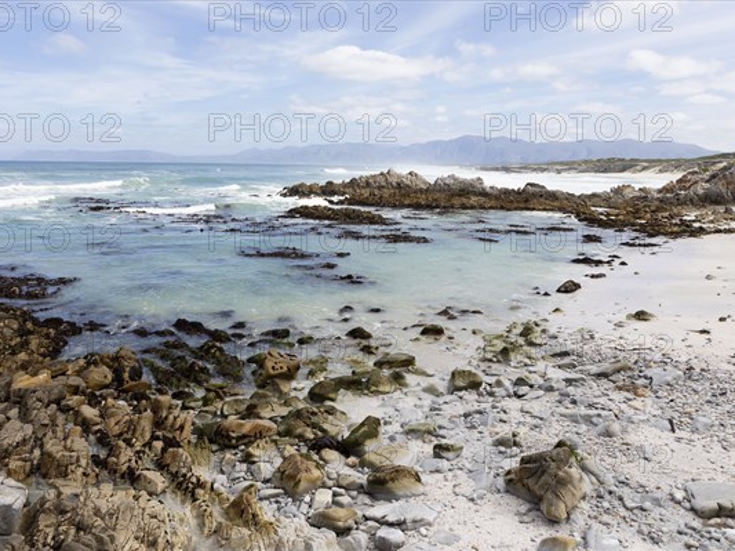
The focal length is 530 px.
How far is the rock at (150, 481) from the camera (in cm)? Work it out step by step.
Endpoints: (134, 483), (167, 483)
Physical size ≈ 35.1 cm
Size in the image = 167 - 134 = 33 px
Distance from the camera = focal length × physical size / size in the image = 530 × 35.1 / 33 = 563.7 cm
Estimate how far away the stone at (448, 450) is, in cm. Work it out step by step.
Endpoints: (432, 449), (462, 452)
Physical size ≈ 35.2 cm
Size in the image = √((462 - 432)² + (452 - 449)²) = 30 px
Distance from the camera = focal length × physical size / size in the image = 530 × 35.2 / 30 = 621.9 cm
